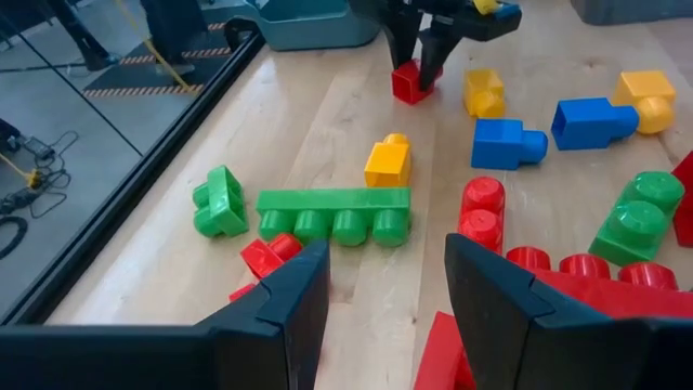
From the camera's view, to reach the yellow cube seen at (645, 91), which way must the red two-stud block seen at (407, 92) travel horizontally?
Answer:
Right
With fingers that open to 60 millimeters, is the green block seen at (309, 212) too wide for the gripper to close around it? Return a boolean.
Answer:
False
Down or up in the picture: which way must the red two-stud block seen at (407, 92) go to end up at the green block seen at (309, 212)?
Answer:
Down
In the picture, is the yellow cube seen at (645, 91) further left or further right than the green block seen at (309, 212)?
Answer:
Right
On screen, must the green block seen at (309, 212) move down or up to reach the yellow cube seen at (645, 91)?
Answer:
Up
